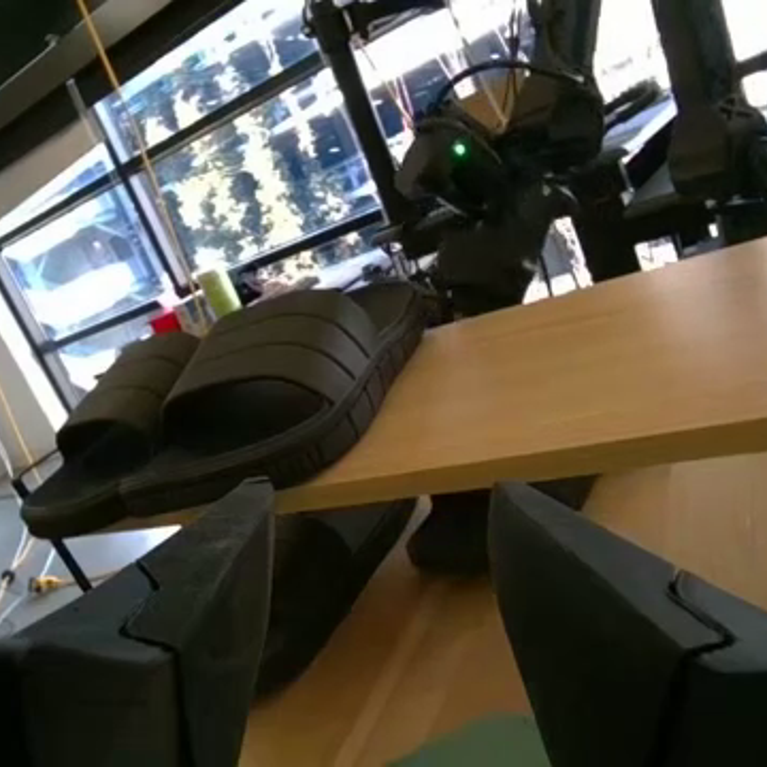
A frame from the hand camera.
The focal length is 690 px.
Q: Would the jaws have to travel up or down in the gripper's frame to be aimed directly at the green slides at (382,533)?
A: down
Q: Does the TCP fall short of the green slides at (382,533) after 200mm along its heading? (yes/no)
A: yes
